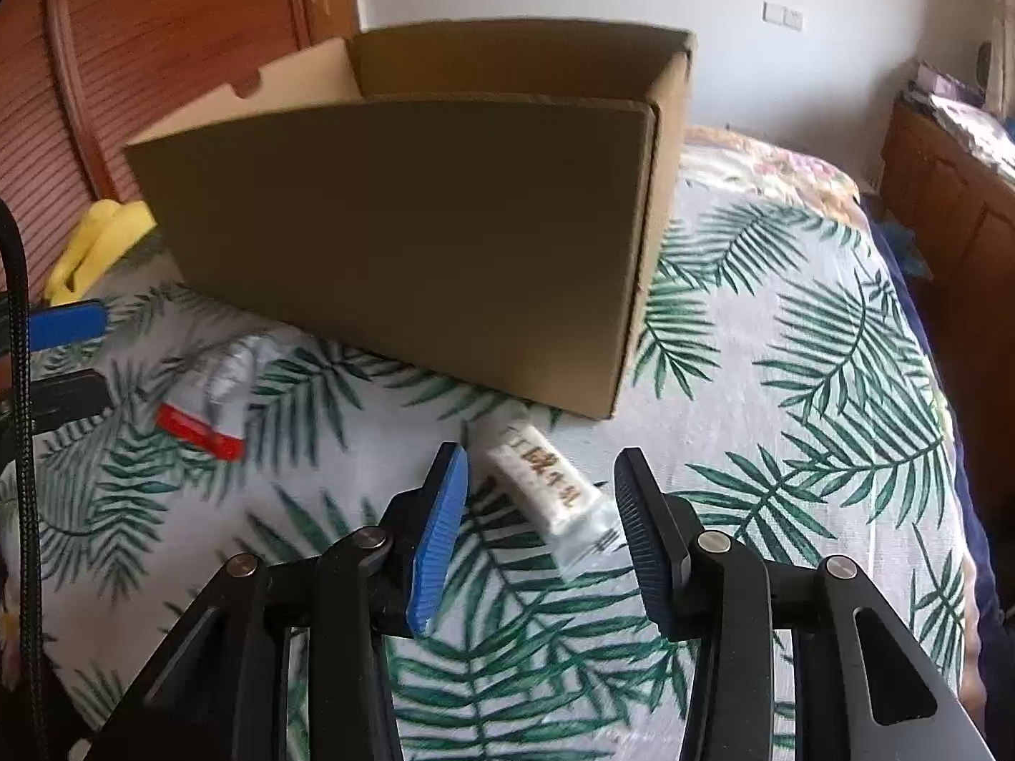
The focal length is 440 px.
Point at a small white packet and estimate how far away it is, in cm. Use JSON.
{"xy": [573, 515], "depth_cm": 13.3}
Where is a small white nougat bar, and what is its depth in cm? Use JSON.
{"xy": [545, 485], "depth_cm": 13.9}
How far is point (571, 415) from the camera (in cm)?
17.5
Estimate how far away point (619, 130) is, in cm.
8.7
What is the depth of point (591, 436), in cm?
16.8
